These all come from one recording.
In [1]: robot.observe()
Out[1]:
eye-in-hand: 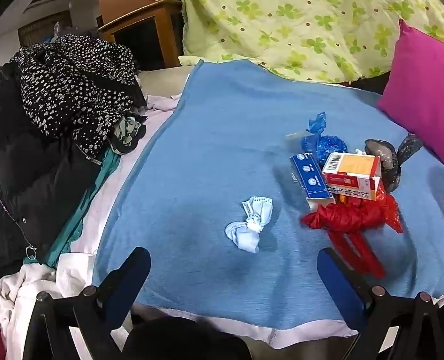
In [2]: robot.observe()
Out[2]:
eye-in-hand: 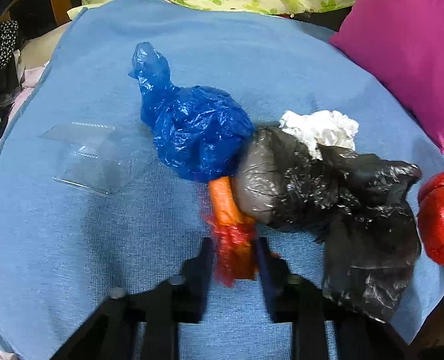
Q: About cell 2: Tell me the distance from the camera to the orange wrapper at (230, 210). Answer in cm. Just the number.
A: 11.9
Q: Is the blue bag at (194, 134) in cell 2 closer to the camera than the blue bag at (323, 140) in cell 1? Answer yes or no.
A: Yes
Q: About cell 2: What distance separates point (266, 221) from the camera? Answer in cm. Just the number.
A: 9.5
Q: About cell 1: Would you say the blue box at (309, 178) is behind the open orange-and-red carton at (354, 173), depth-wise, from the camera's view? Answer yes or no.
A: Yes
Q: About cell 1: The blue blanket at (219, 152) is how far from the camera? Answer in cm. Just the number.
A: 40.5
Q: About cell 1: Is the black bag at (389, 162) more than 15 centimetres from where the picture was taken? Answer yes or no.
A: Yes
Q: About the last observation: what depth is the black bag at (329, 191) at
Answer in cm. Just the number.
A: 8.2
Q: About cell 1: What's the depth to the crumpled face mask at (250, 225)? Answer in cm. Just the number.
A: 25.7
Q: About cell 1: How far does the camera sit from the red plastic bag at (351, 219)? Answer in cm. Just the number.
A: 21.4
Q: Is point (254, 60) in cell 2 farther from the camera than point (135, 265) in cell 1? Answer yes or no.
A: Yes
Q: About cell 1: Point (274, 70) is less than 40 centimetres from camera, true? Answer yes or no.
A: No
